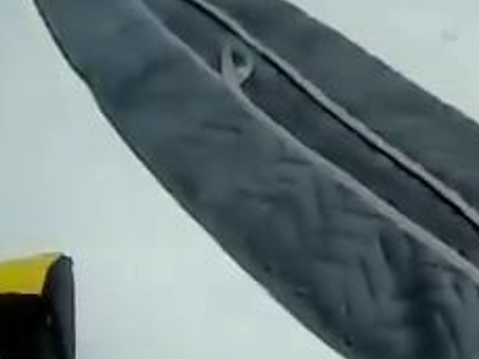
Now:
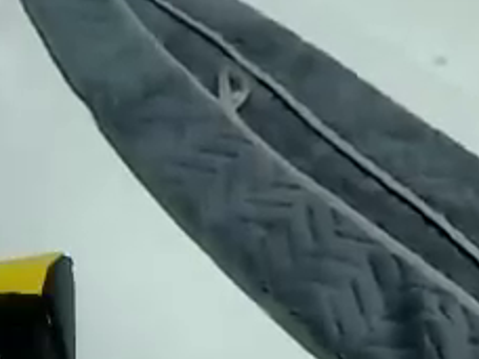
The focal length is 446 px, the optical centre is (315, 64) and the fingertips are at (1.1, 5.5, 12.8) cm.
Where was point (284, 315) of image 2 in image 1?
[289, 296]
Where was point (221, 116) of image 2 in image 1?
[224, 92]
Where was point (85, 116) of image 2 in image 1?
[84, 94]
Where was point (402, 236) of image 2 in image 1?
[414, 213]
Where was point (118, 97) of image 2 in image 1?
[117, 74]
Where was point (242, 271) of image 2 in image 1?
[245, 250]
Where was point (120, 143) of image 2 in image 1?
[120, 121]
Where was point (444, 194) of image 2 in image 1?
[457, 170]
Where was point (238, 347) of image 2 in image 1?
[239, 330]
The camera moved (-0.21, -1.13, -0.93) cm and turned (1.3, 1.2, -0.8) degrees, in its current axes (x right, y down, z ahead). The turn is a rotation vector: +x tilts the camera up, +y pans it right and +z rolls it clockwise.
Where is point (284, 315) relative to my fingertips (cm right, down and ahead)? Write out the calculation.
Same point in image 1: (289, 296)
Lens distortion: too large to triangulate
Depth by eye ≈ 18.4 cm
Right of the camera ≈ -1.5 cm
Down from the camera ≈ 11.7 cm
From the fingertips = (right, down, depth) − fingertips = (-1.5, 11.7, 18.4) − (1.1, 5.5, 12.8) = (-2.6, 6.2, 5.6) cm
Would closing now pinch that exact spot? no
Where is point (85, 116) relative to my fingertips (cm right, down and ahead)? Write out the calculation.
Same point in image 1: (84, 94)
Lens distortion: too large to triangulate
Depth by eye ≈ 26.6 cm
Right of the camera ≈ -15.3 cm
Down from the camera ≈ 3.4 cm
From the fingertips = (right, down, depth) − fingertips = (-15.3, 3.4, 26.6) − (1.1, 5.5, 12.8) = (-16.4, -2.1, 13.8) cm
Would closing now pinch that exact spot? no
